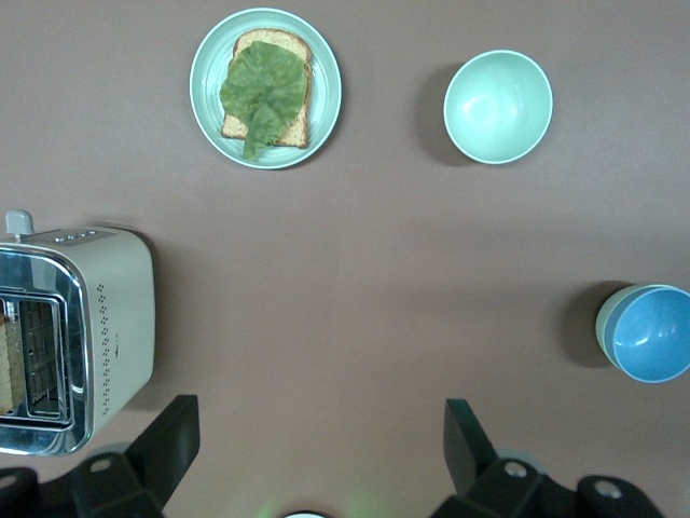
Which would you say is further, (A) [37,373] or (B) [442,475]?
(B) [442,475]

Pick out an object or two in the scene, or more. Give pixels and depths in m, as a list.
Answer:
- blue bowl (649,334): 0.605 m

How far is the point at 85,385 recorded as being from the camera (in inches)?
18.39

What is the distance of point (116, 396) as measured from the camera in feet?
1.725

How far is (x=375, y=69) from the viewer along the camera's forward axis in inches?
22.07

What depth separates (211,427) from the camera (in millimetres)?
672

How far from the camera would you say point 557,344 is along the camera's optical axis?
63.5 cm

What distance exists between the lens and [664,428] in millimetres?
660

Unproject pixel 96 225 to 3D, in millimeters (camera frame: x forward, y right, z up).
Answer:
(608, -370, 57)

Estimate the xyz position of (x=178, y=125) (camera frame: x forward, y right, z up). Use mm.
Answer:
(579, -237, 192)

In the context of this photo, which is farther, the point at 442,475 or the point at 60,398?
the point at 442,475

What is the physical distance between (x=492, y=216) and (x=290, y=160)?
295 mm

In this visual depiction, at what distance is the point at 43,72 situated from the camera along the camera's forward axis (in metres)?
0.566

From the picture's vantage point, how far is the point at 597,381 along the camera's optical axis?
0.646 meters

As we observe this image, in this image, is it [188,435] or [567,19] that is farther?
[567,19]

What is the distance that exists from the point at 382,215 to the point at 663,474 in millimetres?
625

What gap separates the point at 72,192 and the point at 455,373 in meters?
0.629

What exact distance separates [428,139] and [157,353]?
0.518m
